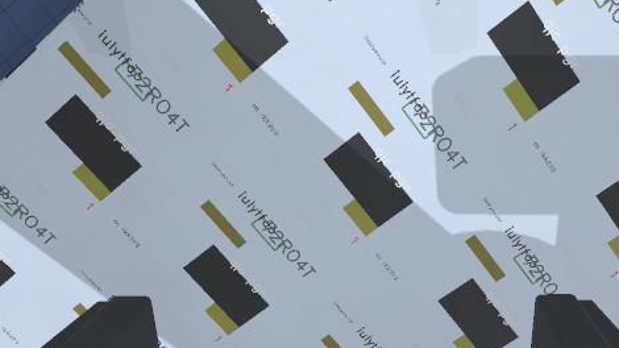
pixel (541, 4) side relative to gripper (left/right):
right
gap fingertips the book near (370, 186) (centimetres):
5.4
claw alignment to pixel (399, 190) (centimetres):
1.2 right and 1.4 up
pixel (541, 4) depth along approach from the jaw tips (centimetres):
5.3
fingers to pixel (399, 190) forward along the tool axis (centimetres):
5.2
